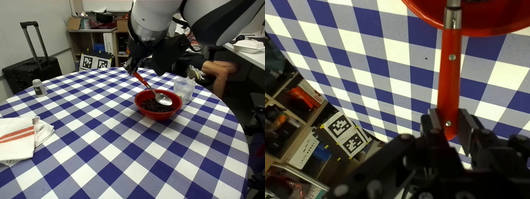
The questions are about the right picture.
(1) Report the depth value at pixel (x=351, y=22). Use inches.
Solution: 12.3 in
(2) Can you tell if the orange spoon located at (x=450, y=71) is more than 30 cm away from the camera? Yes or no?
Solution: no
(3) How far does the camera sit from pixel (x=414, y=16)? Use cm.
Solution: 25.9 cm
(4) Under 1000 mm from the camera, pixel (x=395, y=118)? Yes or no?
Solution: yes
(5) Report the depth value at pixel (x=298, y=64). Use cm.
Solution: 48.4 cm
